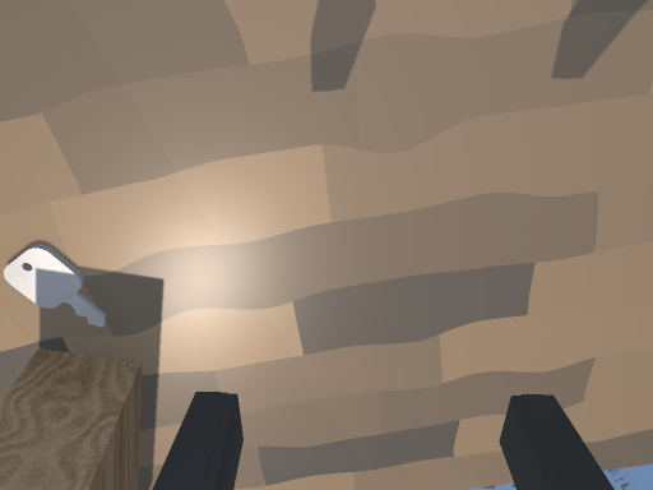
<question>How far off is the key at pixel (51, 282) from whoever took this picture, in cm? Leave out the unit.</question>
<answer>19.6</answer>
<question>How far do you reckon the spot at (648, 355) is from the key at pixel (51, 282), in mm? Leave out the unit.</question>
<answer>283</answer>
